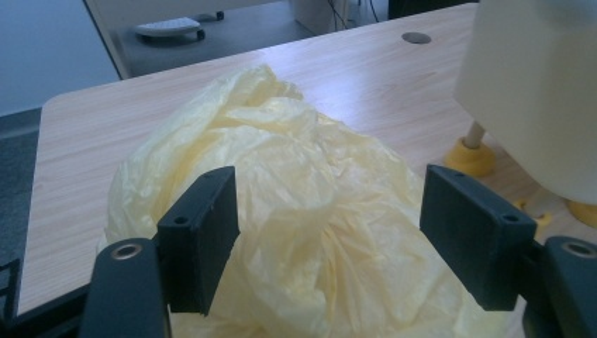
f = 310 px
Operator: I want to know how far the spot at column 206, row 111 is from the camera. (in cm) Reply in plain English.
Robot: The distance between the lens and the spot at column 206, row 111 is 16.6 cm.
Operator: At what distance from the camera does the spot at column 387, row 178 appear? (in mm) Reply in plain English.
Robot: The spot at column 387, row 178 has a depth from the camera of 289 mm.
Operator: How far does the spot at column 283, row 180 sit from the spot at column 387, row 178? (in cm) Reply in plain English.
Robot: The distance separating the spot at column 387, row 178 and the spot at column 283, row 180 is roughly 18.1 cm.
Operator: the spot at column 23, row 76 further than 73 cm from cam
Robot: Yes.
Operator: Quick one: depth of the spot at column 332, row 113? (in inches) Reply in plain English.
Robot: The range from the camera to the spot at column 332, row 113 is 14.2 in.
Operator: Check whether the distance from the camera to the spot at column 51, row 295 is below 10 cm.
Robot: No.
